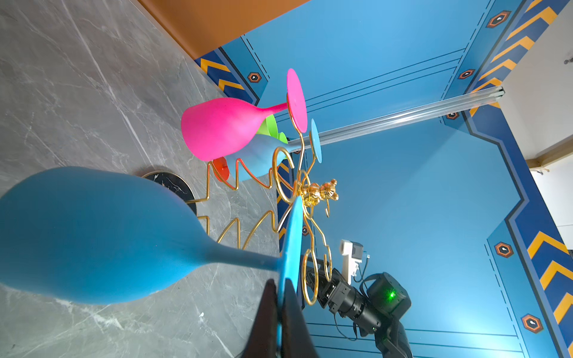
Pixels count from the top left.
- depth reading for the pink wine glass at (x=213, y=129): 272 millimeters
